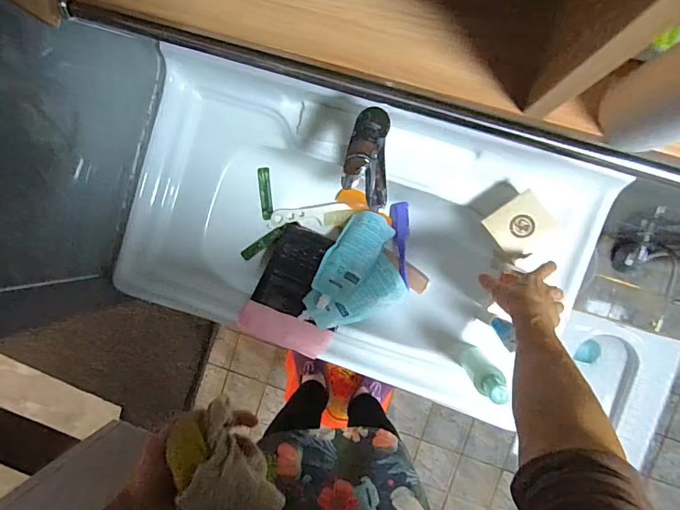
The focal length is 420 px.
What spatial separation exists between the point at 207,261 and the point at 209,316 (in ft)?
0.377

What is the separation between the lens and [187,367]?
1.508 metres

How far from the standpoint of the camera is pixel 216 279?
831mm

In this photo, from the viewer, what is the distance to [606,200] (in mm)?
683

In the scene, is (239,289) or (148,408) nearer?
(239,289)

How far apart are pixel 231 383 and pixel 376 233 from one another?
3.155 ft

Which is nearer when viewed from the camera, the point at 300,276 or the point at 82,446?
the point at 300,276

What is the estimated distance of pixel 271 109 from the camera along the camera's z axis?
760 mm

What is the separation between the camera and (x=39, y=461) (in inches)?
50.90

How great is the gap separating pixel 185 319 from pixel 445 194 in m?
1.082

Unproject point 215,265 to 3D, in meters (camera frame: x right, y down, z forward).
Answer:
(-0.249, 0.021, 0.828)

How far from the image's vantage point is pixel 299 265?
0.824m

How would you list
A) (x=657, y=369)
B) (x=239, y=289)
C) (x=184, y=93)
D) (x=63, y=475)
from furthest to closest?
1. (x=657, y=369)
2. (x=63, y=475)
3. (x=239, y=289)
4. (x=184, y=93)

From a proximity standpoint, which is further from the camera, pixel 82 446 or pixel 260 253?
pixel 82 446

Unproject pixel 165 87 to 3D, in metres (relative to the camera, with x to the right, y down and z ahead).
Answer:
(-0.315, -0.302, 0.744)

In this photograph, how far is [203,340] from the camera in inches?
59.06

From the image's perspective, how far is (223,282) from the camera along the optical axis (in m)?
0.838

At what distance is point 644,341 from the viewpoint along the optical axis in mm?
1454

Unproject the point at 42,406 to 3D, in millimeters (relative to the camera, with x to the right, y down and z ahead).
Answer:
(-1116, 566, 1524)

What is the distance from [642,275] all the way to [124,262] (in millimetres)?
1505

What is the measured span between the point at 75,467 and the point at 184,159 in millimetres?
1151

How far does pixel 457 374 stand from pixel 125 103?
75.3 cm

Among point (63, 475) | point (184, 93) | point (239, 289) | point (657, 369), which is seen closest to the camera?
point (184, 93)
